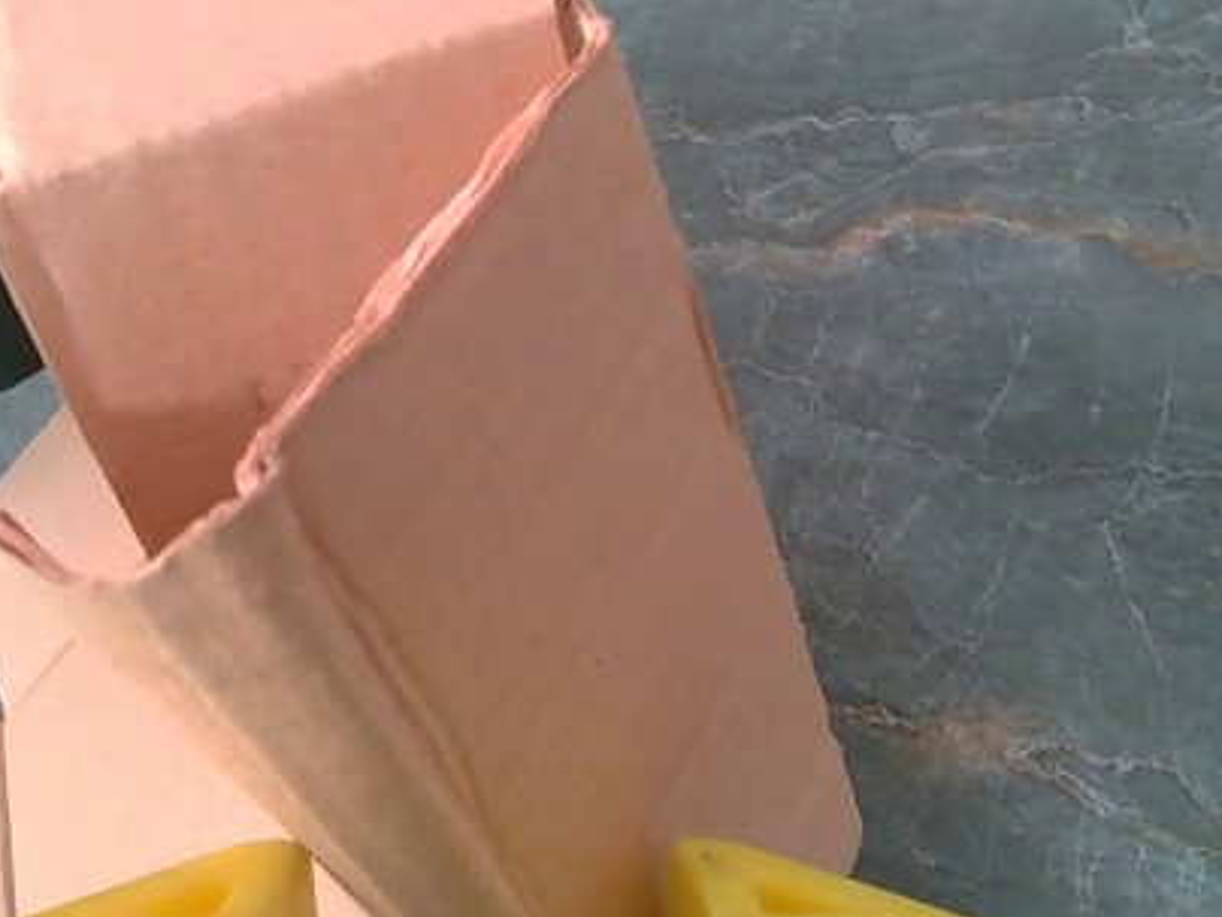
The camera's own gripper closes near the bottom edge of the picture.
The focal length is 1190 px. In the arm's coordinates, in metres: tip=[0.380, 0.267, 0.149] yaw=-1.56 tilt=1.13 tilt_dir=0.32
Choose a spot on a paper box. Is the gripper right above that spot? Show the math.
Paper box: at (310, 189)
Where the gripper would land: (491, 895)
Offset right in the picture ≈ 0.014 m (measured in the arm's xy plane; from this camera angle, the point appears left of the landing spot)
Offset up in the picture ≈ 0.033 m
Picture right, in the arm's axes = (cos(yaw), sin(yaw)) = (cos(-1.56), sin(-1.56)) = (0.011, -1.000)
Picture up, in the arm's axes = (-sin(yaw), cos(yaw)) = (1.000, 0.011)
Move = offset right × picture right + offset up × picture up = 0.014 × (0.011, -1.000) + 0.033 × (1.000, 0.011) = (0.033, -0.014) m
Goal = tip + move = (0.380, 0.267) + (0.033, -0.014) = (0.413, 0.253) m
Length of the move = √(0.033² + (-0.014)²) = 0.036 m
Lined up (within 0.02 m)? 0.036 ≥ 0.02, so no
